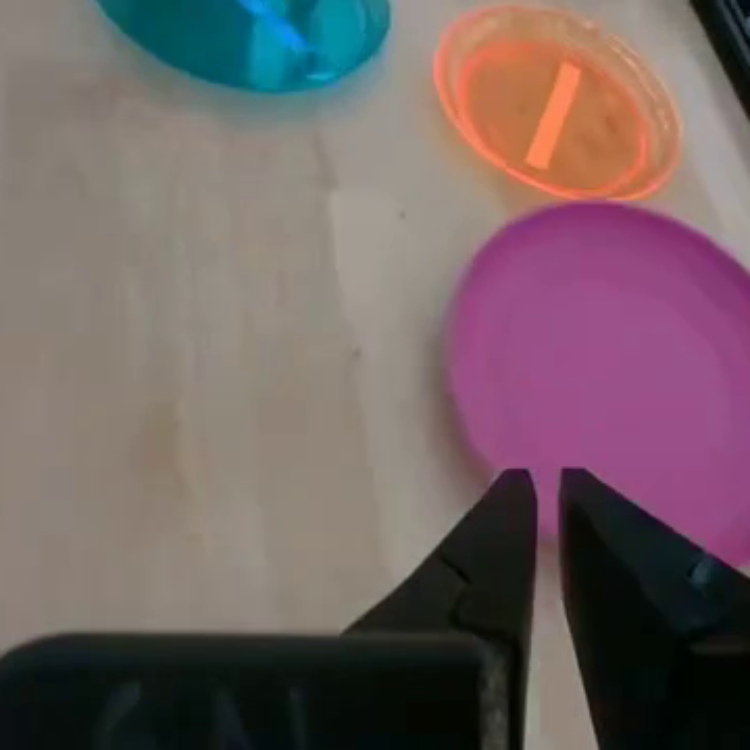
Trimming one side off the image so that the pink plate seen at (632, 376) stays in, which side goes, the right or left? left
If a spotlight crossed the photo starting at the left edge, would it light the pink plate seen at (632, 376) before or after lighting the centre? after
